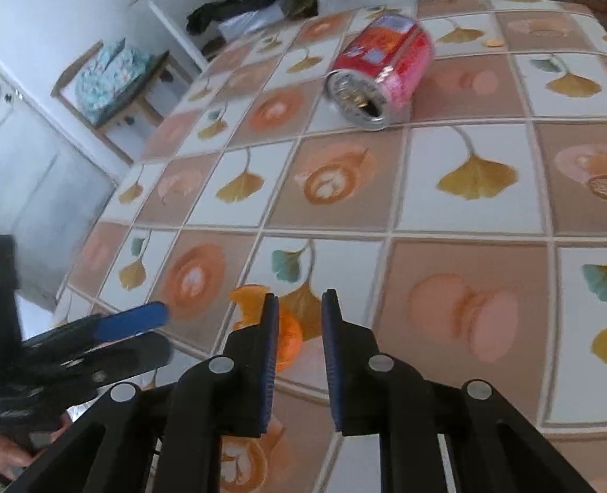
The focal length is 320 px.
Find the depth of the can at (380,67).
Around 189 mm.

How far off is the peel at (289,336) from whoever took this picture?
Around 166 mm.

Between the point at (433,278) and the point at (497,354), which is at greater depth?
The point at (433,278).

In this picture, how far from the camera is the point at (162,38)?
Around 1439 mm.

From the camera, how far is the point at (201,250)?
Around 259 mm.

